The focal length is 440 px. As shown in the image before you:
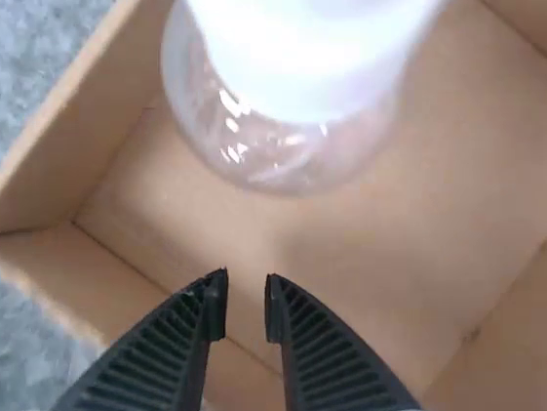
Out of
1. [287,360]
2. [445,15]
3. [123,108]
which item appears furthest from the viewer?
[445,15]

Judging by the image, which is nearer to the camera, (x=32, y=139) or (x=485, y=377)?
(x=32, y=139)

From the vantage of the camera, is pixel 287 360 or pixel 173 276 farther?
pixel 173 276

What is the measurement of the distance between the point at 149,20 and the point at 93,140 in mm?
41

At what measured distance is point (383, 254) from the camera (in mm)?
170

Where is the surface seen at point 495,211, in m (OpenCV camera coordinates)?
(0.087, 0.002, 0.172)

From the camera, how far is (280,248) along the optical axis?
16.8 cm

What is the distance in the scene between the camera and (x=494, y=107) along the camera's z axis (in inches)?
6.79

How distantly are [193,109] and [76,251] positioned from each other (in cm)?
6.3

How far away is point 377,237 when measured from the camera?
17.0 cm

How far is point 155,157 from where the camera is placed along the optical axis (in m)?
0.165

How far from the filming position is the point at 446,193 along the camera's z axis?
0.171 metres

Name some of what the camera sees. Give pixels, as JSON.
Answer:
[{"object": "upright clear round bottle", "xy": [266, 126]}]

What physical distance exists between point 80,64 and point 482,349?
0.158 m

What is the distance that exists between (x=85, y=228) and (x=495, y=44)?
17.1 cm

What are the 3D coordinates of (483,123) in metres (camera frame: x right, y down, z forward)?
(0.082, -0.032, 0.172)

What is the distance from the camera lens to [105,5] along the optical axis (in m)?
0.166

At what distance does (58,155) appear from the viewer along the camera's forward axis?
12.6cm
